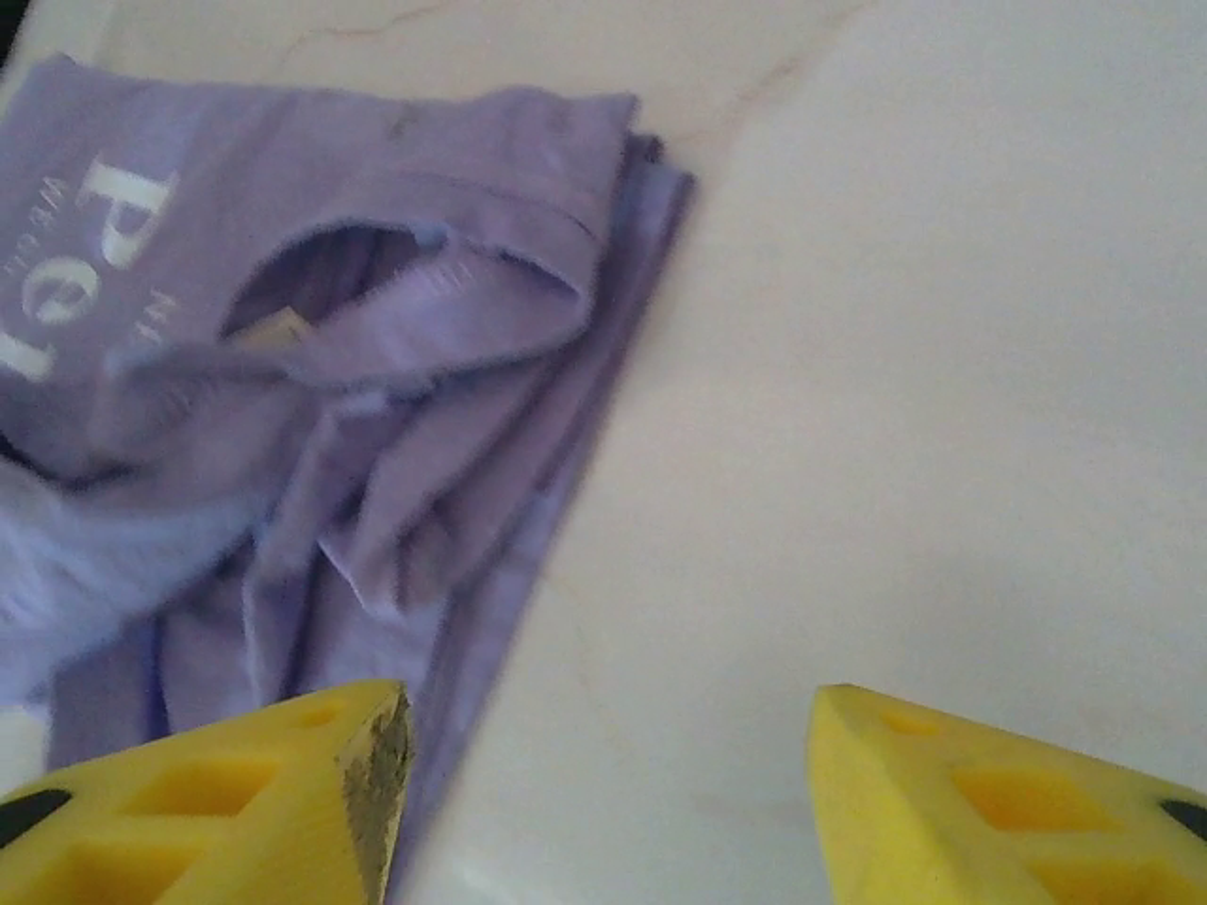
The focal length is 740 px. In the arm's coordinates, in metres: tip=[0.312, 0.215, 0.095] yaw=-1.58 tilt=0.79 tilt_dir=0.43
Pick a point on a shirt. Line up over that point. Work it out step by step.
Shirt: at (342, 361)
Where the gripper would land: (749, 680)
Offset right in the image ≈ -0.086 m
Offset up in the image ≈ 0.073 m
Image right, in the arm's axes = (cos(yaw), sin(yaw)) = (cos(-1.58), sin(-1.58)) = (-0.009, -1.000)
Image up, in the arm's axes = (-sin(yaw), cos(yaw)) = (1.000, -0.009)
Move = offset right * image right + offset up * image up = -0.086 * (-0.009, -1.000) + 0.073 * (1.000, -0.009) = (0.074, 0.085) m
New position = tip + move = (0.312, 0.215) + (0.074, 0.085) = (0.386, 0.300) m
Length of the move = sqrt(0.074^2 + 0.085^2) = 0.113 m
Lined up before the move (within 0.02 m)? 0.113 >= 0.02, so no
